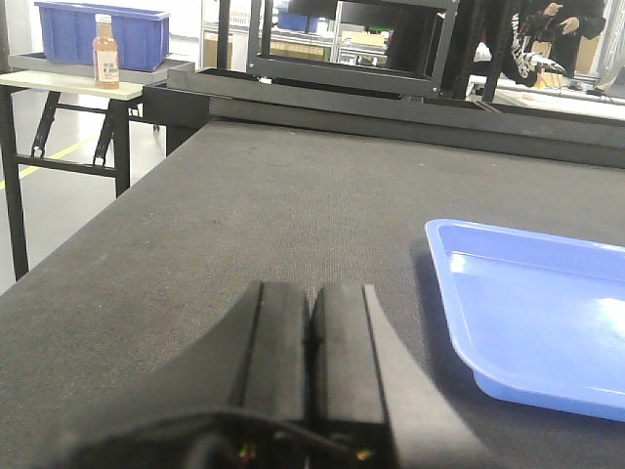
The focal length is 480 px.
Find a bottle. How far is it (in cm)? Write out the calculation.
Location: (106, 54)
Endpoints: (94, 52), (117, 51)
Span in the image = √((117 − 94)² + (52 − 51)²) = 23 px
Physical span ≈ 5.5 cm
Distance from the camera = focal length × physical span / span in the image = 480 × 5.5 / 23 = 114.8 cm
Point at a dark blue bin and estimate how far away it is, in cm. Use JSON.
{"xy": [141, 41], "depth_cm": 133.4}
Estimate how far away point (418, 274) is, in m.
0.462
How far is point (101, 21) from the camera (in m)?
1.204
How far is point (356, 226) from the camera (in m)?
0.560
